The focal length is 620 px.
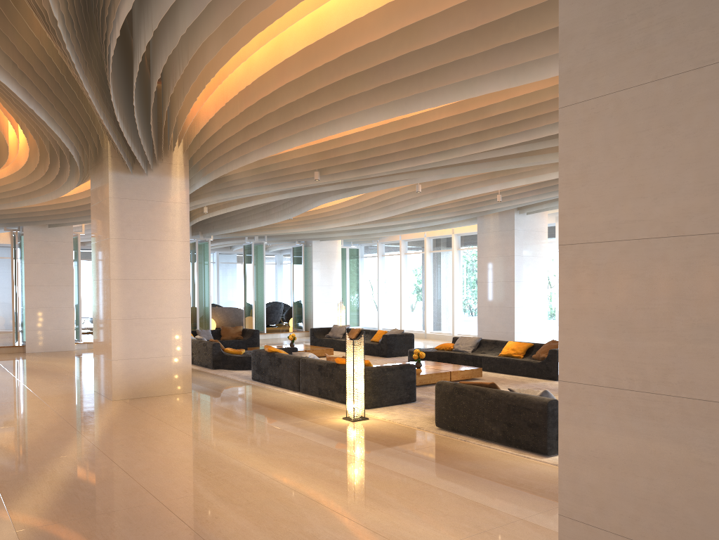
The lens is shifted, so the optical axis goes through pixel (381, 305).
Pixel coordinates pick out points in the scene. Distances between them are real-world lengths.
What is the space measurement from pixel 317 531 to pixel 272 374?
6.76 metres

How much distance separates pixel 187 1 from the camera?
4.69 meters

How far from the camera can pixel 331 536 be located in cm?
425

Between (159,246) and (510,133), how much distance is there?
18.9ft

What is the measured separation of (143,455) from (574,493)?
194 inches

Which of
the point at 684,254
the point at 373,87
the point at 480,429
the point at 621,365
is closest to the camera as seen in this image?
the point at 684,254

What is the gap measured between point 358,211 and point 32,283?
939cm

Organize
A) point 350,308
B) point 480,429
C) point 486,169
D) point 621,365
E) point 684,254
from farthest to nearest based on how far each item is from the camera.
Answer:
1. point 350,308
2. point 486,169
3. point 480,429
4. point 621,365
5. point 684,254

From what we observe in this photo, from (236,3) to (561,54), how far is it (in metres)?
2.78

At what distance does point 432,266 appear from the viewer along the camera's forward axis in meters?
21.4

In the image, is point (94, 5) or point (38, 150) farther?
point (38, 150)

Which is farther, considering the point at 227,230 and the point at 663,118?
the point at 227,230

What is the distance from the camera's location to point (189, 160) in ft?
34.9

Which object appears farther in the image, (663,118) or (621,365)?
(621,365)

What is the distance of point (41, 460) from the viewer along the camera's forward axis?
623 centimetres

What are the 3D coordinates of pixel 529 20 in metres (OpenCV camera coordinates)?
(1.17, -2.24, 4.89)

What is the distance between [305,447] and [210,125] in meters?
4.74

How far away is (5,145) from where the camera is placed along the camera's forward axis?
10658 mm

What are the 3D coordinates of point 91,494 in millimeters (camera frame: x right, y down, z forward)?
(-2398, 1560, 5158)

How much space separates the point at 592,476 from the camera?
2748 mm

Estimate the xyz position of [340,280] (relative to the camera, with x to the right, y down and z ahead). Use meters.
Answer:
(-1.51, -0.94, 23.46)

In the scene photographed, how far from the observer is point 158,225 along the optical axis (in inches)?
393

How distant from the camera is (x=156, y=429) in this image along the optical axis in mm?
7563
